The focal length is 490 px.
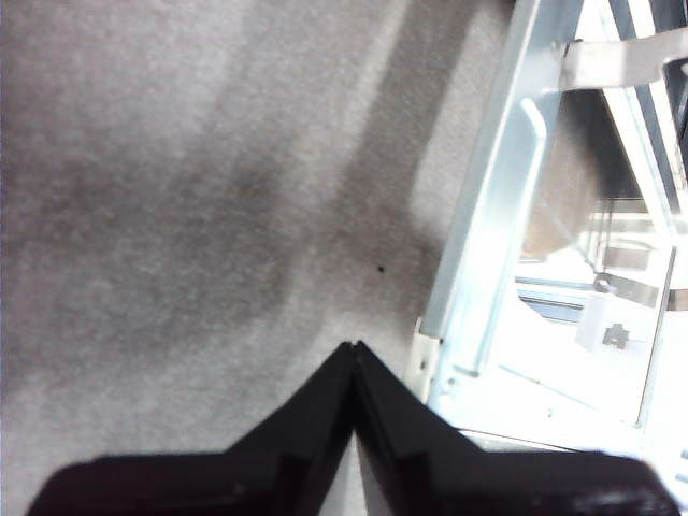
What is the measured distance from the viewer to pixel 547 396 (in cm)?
16.3

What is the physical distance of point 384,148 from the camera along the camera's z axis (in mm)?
156

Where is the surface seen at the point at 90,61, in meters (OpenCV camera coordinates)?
(-0.049, -0.037, 0.092)

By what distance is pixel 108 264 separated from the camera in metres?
0.10

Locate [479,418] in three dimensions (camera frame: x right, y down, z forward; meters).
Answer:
(0.033, 0.041, 0.125)

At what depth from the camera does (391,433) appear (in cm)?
8.3

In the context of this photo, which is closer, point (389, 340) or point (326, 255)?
point (326, 255)

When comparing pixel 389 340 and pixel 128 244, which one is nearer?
pixel 128 244

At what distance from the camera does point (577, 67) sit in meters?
0.14

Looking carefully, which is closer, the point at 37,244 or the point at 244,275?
the point at 37,244

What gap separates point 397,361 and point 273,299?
66mm

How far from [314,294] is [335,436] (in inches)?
2.21

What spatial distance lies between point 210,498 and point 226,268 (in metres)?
0.07

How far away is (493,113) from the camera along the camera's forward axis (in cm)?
12.0

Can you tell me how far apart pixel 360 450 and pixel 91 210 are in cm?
7.6

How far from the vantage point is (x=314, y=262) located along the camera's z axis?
0.14 meters

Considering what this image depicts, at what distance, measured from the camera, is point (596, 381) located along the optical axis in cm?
21.3
